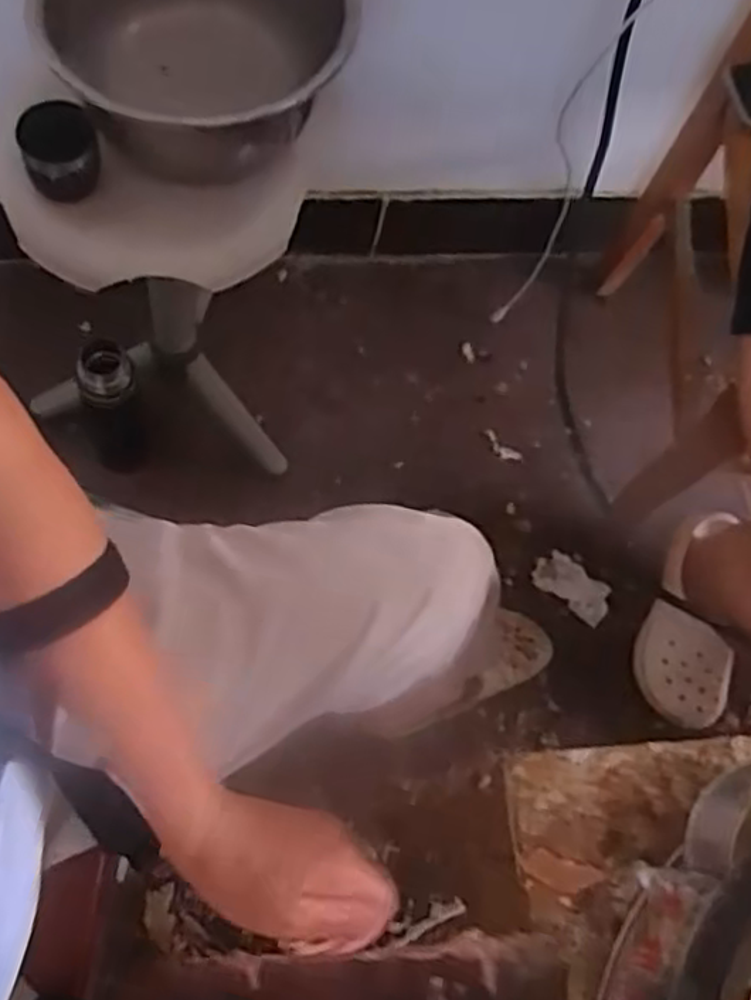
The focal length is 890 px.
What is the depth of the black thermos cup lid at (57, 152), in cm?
70.0
